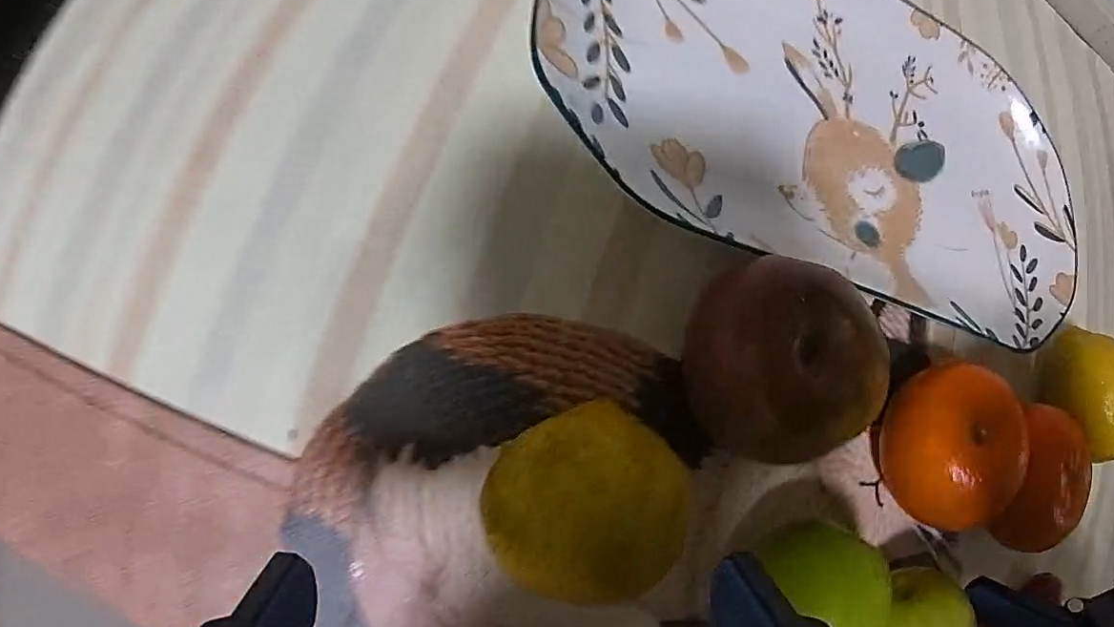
(1) Which is nearer the left edge of the frame, the yellow-green fruit seen at [583, 500] or the brown fruit seen at [784, 358]?
Solution: The yellow-green fruit
(2) If a reach ended at the yellow-green fruit seen at [583, 500] instead of the brown fruit seen at [784, 358], which way must the arm go to fix it, left or right?
Solution: Right
(3) If this photo were flipped upside down, would the brown fruit seen at [784, 358] appear below the yellow-green fruit seen at [583, 500]?
Solution: Yes
(4) Measuring distance in pixels from the image's bottom edge, which of the brown fruit seen at [784, 358] or the yellow-green fruit seen at [583, 500] is farther?
Solution: The brown fruit
